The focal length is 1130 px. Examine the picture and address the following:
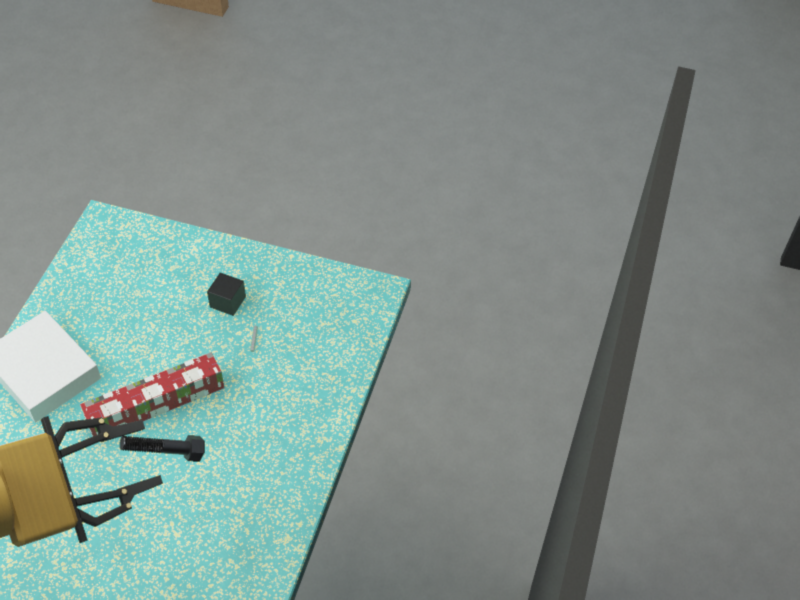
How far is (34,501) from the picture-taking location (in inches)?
42.89

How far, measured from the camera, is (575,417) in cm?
266.6

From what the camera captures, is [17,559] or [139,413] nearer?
[17,559]

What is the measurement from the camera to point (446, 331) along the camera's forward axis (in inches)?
110.62

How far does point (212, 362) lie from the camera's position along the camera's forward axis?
5.092 feet

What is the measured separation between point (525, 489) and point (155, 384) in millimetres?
1229

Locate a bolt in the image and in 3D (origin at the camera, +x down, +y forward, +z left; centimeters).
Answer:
[166, 446], at (15.4, 118.6, 24.5)

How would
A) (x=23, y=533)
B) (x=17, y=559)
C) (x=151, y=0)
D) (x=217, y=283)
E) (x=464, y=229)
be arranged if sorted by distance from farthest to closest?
(x=151, y=0), (x=464, y=229), (x=217, y=283), (x=17, y=559), (x=23, y=533)

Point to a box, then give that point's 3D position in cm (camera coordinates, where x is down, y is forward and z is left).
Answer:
(157,393), at (12.6, 151.9, 32.6)

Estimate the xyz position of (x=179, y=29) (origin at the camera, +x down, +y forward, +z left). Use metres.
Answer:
(-0.833, 3.487, 0.679)

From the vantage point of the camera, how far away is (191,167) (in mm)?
3131

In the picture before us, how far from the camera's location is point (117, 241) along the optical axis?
5.698ft

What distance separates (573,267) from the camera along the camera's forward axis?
294.5 centimetres

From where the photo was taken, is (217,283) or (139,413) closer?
(139,413)

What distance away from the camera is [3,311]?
9.235 feet

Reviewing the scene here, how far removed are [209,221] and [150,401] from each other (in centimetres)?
154.5

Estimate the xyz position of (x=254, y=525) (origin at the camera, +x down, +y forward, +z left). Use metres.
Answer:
(0.289, 1.453, 0.187)

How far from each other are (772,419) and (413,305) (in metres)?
0.91

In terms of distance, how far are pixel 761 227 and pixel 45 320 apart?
2.08 m
